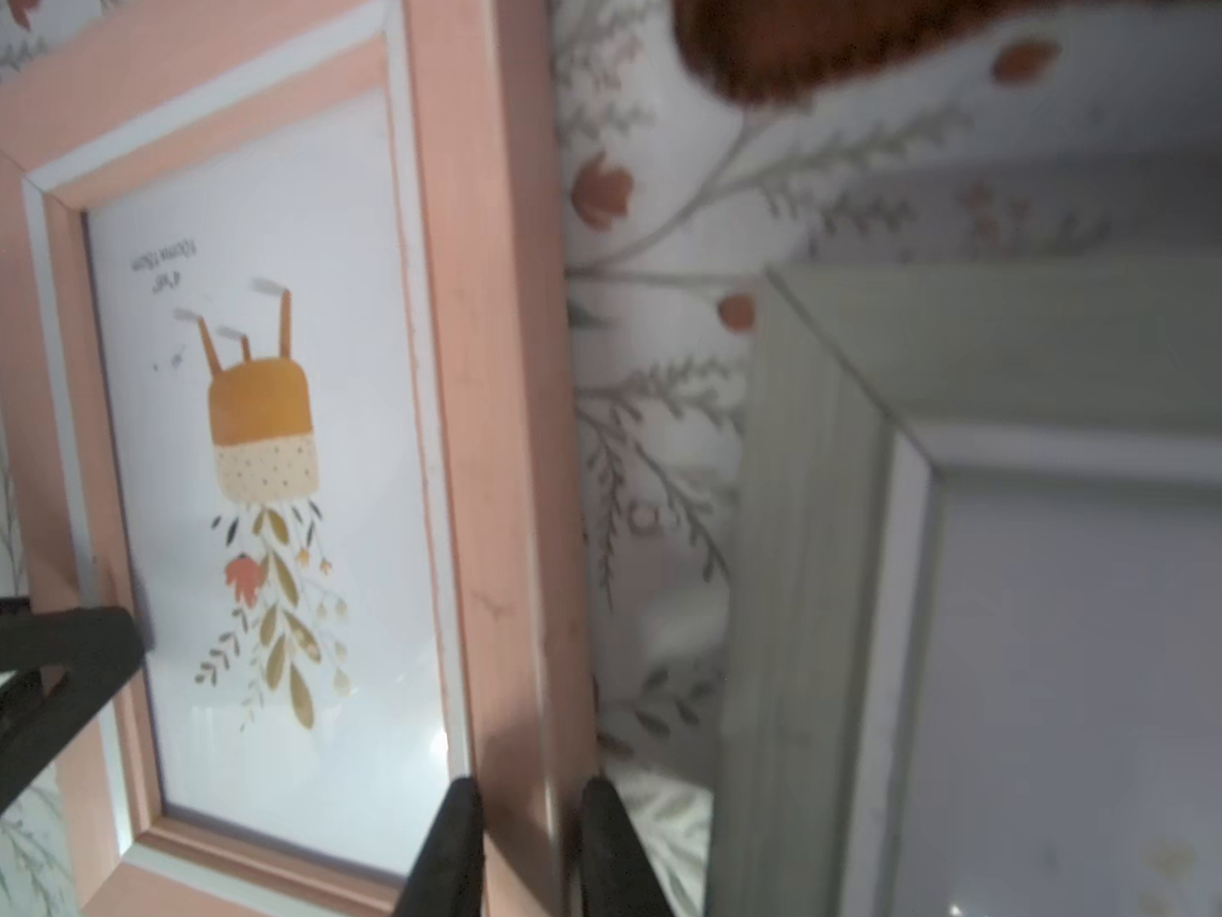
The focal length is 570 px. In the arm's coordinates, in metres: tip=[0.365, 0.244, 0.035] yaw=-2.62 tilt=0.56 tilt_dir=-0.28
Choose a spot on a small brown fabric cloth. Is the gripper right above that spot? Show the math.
Small brown fabric cloth: at (769, 43)
Spot straight below the gripper: (535, 816)
Offset right in the picture ≈ 0.033 m
Offset up in the picture ≈ 0.115 m
Picture right, in the arm's axes = (cos(yaw), sin(yaw)) = (cos(-2.62), sin(-2.62)) = (-0.867, -0.498)
Picture up, in the arm's axes = (-sin(yaw), cos(yaw)) = (0.498, -0.867)
Move = offset right * picture right + offset up * picture up = 0.033 * (-0.867, -0.498) + 0.115 * (0.498, -0.867) = (0.029, -0.116) m
Target = tip + move = (0.365, 0.244) + (0.029, -0.116) = (0.394, 0.128) m
Length of the move = sqrt(0.029^2 + (-0.116)^2) = 0.120 m
Lined up (within 0.02 m)? 0.120 >= 0.02, so no
